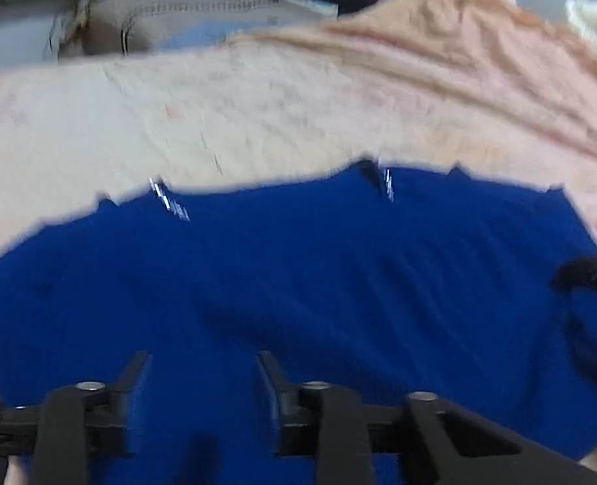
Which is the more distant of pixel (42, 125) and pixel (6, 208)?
pixel (42, 125)
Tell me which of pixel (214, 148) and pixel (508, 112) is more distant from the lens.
pixel (508, 112)
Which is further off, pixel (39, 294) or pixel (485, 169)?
pixel (485, 169)
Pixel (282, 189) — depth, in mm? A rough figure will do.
374
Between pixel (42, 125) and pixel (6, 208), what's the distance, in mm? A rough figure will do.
143
